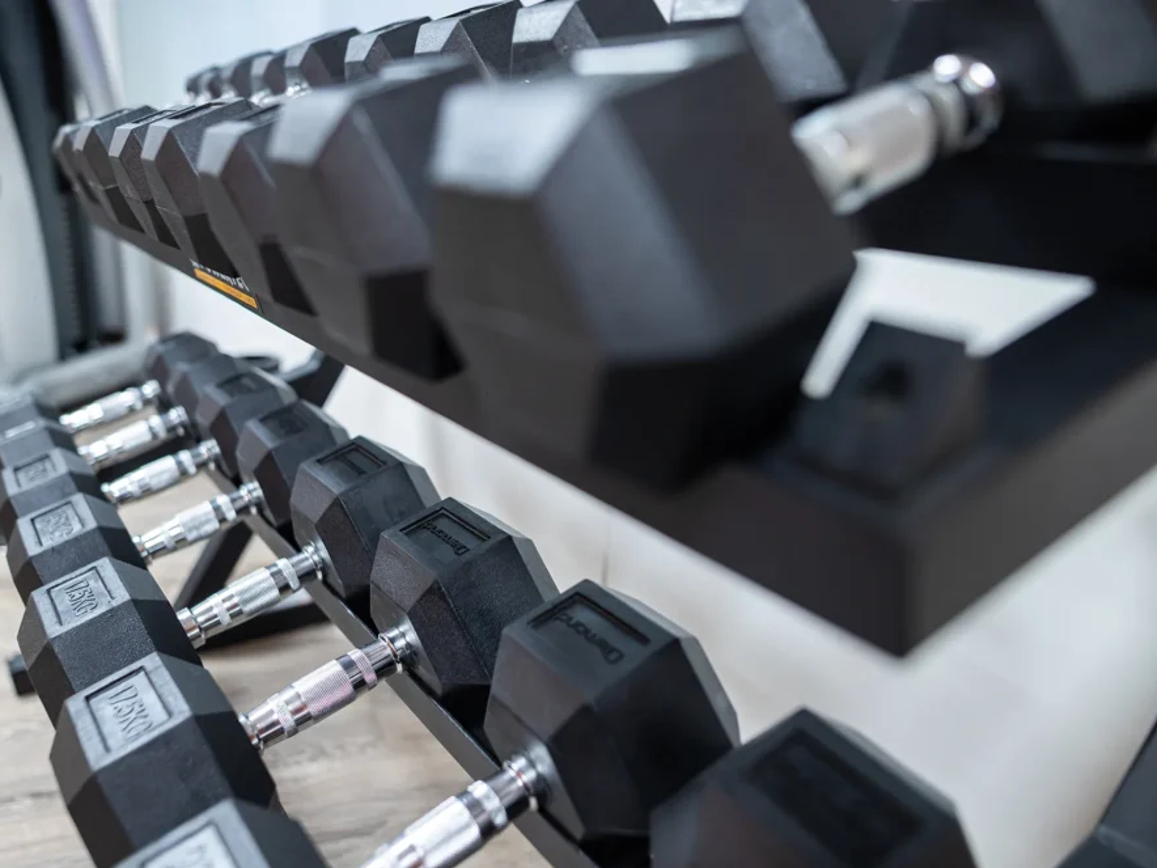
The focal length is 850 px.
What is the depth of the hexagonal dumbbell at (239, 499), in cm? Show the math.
Edges: (147, 564), (324, 415)
Real size ≈ 29.5 cm
Size in the image = √((324 − 147)² + (564 − 415)²) = 231 px
Distance from the camera = focal length × real size ÷ size in the image = 850 × 29.5 ÷ 231 = 108.5 cm
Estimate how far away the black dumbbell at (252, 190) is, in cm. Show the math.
Edges: (350, 28), (303, 314)
Real size ≈ 16.0 cm
Size in the image = √((350 − 303)² + (314 − 28)²) = 290 px
Distance from the camera = focal length × real size ÷ size in the image = 850 × 16.0 ÷ 290 = 46.9 cm
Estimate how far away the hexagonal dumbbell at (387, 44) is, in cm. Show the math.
Edges: (346, 48), (430, 19)
Real size ≈ 7.6 cm
Size in the image = √((430 − 346)² + (48 − 19)²) = 89 px
Distance from the camera = focal length × real size ÷ size in the image = 850 × 7.6 ÷ 89 = 72.6 cm
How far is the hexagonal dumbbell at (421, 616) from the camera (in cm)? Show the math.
Edges: (454, 500), (262, 749)
Real size ≈ 28.1 cm
Size in the image = √((454 − 262)² + (749 − 500)²) = 314 px
Distance from the camera = focal length × real size ÷ size in the image = 850 × 28.1 ÷ 314 = 76.1 cm
